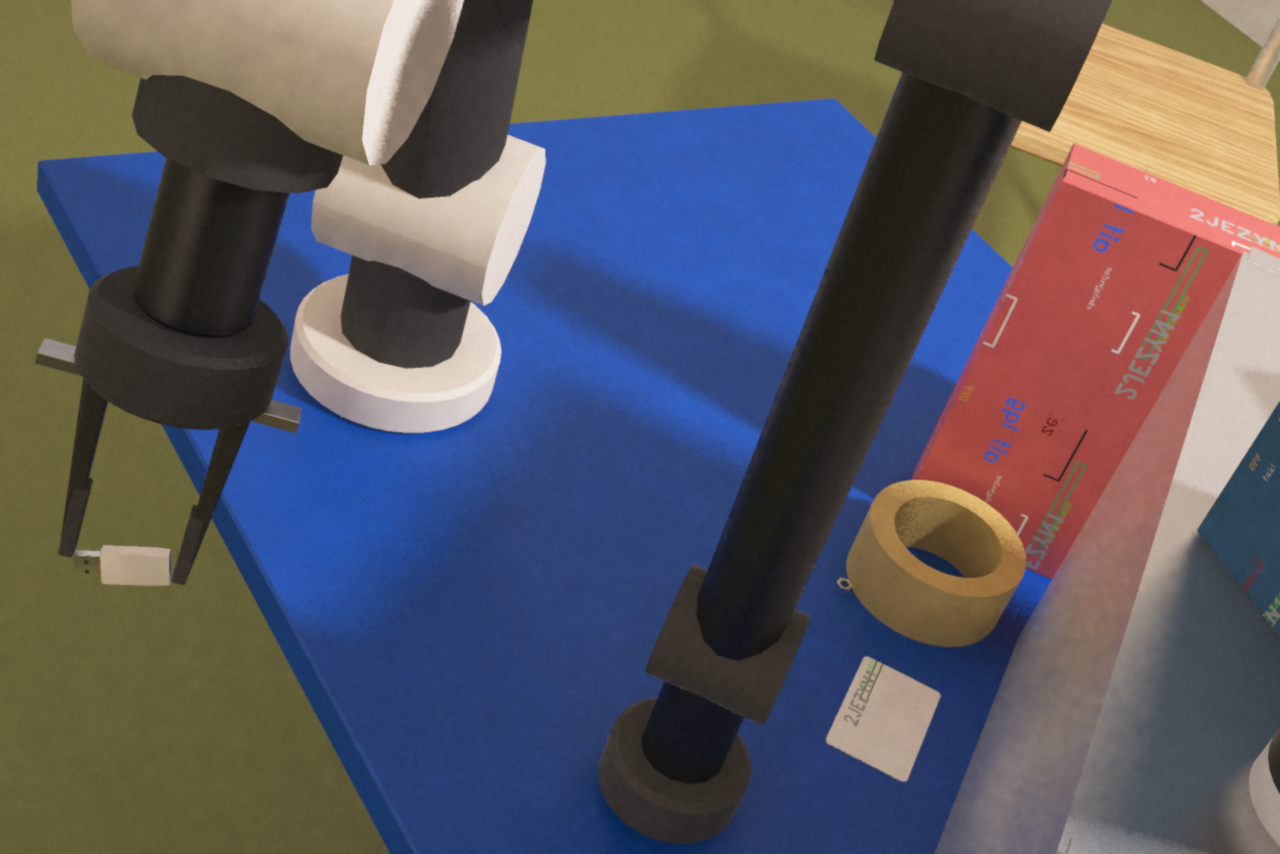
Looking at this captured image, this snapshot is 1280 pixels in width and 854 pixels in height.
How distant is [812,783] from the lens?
102.4 centimetres

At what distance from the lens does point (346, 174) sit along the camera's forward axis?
1.071m

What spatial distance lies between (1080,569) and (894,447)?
320mm

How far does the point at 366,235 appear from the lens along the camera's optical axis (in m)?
1.090

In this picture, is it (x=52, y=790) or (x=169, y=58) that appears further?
(x=52, y=790)

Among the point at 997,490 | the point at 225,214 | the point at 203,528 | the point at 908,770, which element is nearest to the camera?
the point at 225,214

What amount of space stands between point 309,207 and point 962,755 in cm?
64.2

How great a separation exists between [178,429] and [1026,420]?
0.559 meters

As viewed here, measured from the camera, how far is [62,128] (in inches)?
93.91

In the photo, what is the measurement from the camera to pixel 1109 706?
0.659 meters

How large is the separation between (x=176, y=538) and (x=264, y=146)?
4.195 ft

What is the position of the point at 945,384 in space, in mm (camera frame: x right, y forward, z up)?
(242, 1378, 34)

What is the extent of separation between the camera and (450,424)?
117.4 cm

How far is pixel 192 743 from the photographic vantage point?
1672mm

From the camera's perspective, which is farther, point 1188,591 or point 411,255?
point 411,255

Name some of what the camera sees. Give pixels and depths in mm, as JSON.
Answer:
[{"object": "card", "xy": [884, 719], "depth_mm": 1078}, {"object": "plug", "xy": [125, 565], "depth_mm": 787}]

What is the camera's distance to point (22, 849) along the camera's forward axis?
153.9cm

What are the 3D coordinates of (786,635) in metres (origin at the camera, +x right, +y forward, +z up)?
(0.075, 0.889, -0.107)
